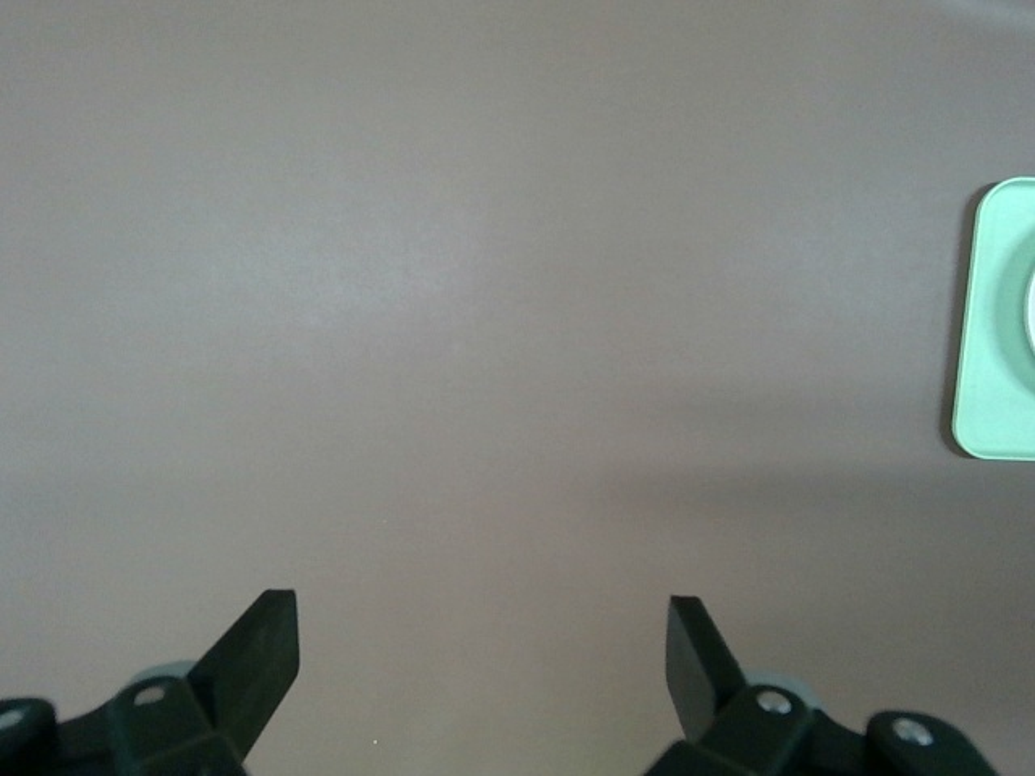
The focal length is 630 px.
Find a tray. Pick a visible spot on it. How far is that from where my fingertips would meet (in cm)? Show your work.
Where the fingertips would meet: at (483, 631), depth ≈ 16.4 cm
Tray: at (995, 324), depth ≈ 59.5 cm
Forward = object depth − fingertip depth = 59.5 − 16.4 = 43.1 cm
Right of the fingertips ≈ 46.3 cm
Down from the fingertips ≈ -13.0 cm
Total distance = √(forward² + right² + down²) = √(43.1² + 46.3² + (-13.0)²) = 64.6 cm
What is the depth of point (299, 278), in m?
0.623
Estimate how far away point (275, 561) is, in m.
0.650
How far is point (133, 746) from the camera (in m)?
0.095
